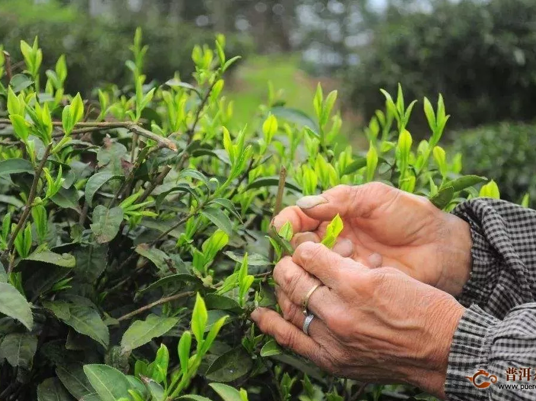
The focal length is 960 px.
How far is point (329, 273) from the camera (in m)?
0.829
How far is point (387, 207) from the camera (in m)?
0.946
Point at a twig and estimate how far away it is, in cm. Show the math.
Pixel: (28, 203)
Edges: (10, 267), (51, 142)
Span in pixels = sqrt((51 - 10)**2 + (267 - 142)**2) = 132 px
Real span ~ 10.5 cm
Depth = focal length * real span / span in pixels = 960 * 10.5 / 132 = 76.4 cm
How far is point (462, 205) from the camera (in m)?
0.952
